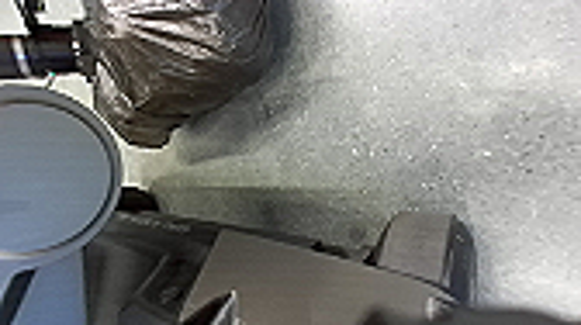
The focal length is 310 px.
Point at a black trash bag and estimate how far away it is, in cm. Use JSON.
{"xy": [181, 50], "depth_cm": 34.1}
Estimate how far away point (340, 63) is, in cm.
38.1
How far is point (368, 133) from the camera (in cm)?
37.6
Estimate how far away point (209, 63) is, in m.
0.35
